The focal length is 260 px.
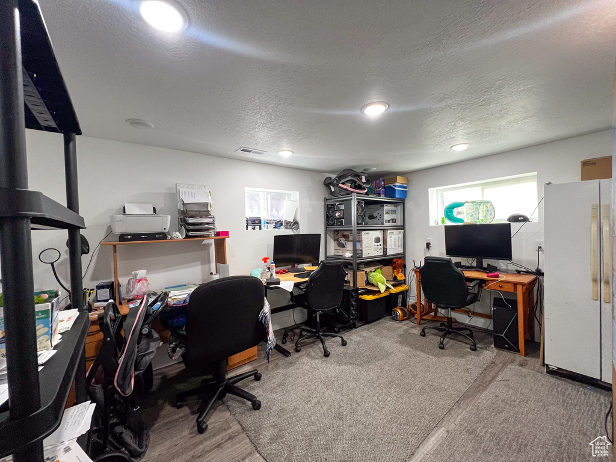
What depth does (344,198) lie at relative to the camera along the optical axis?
3.88 meters

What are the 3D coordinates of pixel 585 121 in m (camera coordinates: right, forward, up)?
(2.45, 2.26, 0.97)

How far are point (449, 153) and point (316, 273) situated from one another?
2.22m

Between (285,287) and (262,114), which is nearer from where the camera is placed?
(262,114)

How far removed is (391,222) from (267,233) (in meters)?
2.08

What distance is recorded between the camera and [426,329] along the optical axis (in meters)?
3.40

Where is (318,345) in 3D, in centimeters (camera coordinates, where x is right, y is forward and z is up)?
(13, 305, -136)

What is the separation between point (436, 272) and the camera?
9.77 ft

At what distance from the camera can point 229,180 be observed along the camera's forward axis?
323cm

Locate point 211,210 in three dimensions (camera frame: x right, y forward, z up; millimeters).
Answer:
(-1028, 2725, 215)

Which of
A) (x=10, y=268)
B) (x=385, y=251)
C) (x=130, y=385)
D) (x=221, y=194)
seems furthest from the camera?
(x=385, y=251)

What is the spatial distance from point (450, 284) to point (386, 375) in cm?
125

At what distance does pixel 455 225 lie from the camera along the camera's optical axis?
3.48 m

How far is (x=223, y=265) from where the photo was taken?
2.83 meters

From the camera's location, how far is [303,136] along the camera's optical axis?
253cm

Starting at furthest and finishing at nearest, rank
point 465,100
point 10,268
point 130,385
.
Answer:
1. point 465,100
2. point 130,385
3. point 10,268

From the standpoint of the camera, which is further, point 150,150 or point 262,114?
point 150,150

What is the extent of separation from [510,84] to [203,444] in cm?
308

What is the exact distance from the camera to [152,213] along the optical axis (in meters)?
2.51

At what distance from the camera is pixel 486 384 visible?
2217mm

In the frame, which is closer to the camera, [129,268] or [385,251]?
[129,268]

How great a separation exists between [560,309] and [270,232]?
3.17m

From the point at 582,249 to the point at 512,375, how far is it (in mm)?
1270
